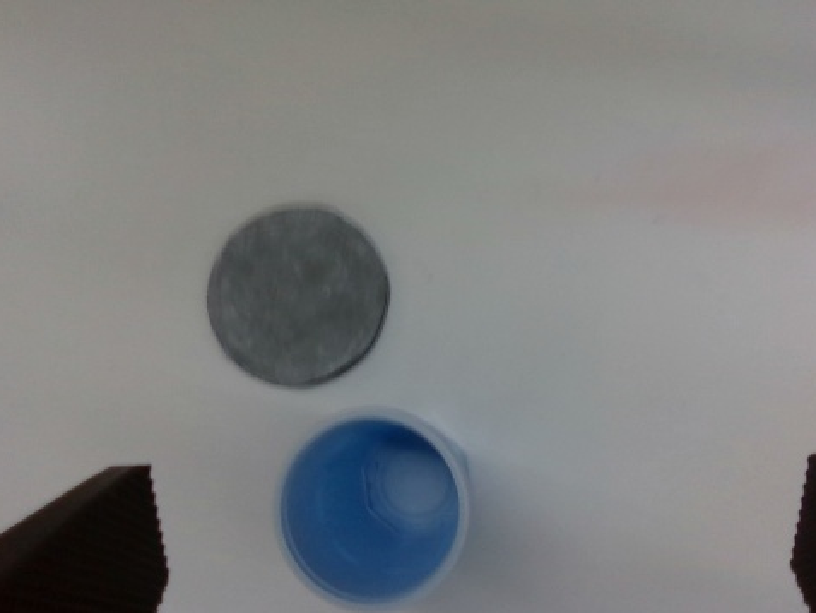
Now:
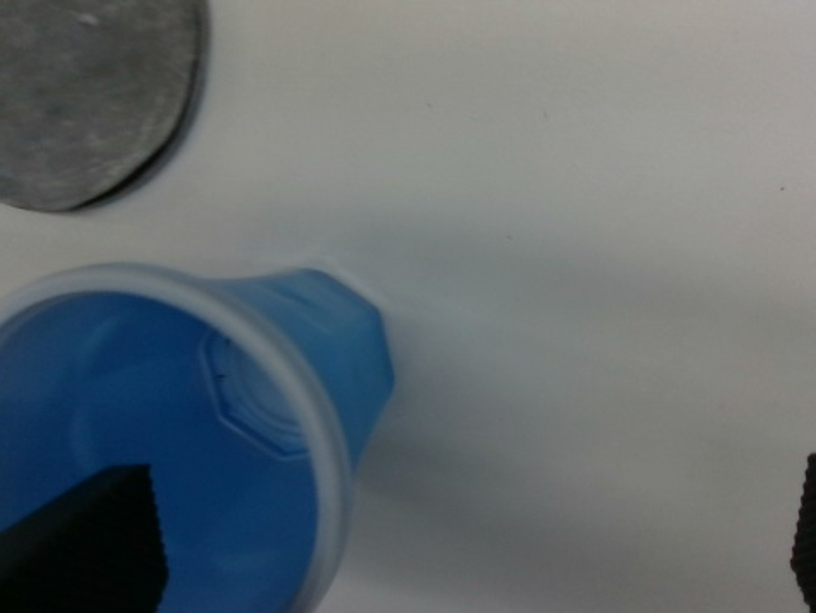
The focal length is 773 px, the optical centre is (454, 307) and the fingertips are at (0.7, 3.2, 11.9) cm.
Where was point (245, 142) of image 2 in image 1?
[402, 357]
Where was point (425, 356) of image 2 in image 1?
[488, 483]
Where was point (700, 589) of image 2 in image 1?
out of view
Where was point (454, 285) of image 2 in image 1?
[508, 441]
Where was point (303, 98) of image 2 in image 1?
[436, 337]
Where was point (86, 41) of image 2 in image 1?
[324, 301]
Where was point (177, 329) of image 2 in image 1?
[360, 453]
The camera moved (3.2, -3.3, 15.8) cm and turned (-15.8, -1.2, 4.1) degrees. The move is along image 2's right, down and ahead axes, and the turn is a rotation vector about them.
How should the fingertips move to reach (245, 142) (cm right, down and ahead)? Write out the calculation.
Same point in image 1: (402, 357)
Lens distortion: small
Without the rotation = (402, 357) rotated by (15.8, 1.2, -4.1) degrees = (413, 145)
Shift in x = 413 − 245 = 168 px
Pixels from centre = 413 − 454 = -41 px
Depth = (focal length × move right − pixels from centre × move ahead) / shift = (773 × 3.2 − (-41) × 15.8) / 168 = (2473.6 − (-647.8)) / 168 = 3121.4 / 168 = 18.6 cm
Right of the camera = (x − centre x) × depth / focal length = (245 − 454) × 18.6 / 773 = -5.0 cm
Down from the camera = (y − centre y) × depth / focal length = (142 − 307) × 18.6 / 773 = -4.0 cm
Offset = (right, down, depth) − fingertips = (-5.0, -4.0, 18.6) − (0.7, 3.2, 11.9) = (-5.7, -7.2, 6.7) cm
Between the fingers? no
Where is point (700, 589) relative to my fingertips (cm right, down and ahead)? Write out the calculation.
Same point in image 1: out of view, so can't triangulate
Estimated depth ≈ 19.1 cm
Right of the camera = (x − centre x) × depth / focal length = (700 − 454) × 19.1 / 773 = 6.1 cm
Down from the camera = (y − centre y) × depth / focal length = (589 − 307) × 19.1 / 773 = 7.0 cm
Offset = (right, down, depth) − fingertips = (6.1, 7.0, 19.1) − (0.7, 3.2, 11.9) = (5.4, 3.8, 7.2) cm
Between the fingers? no
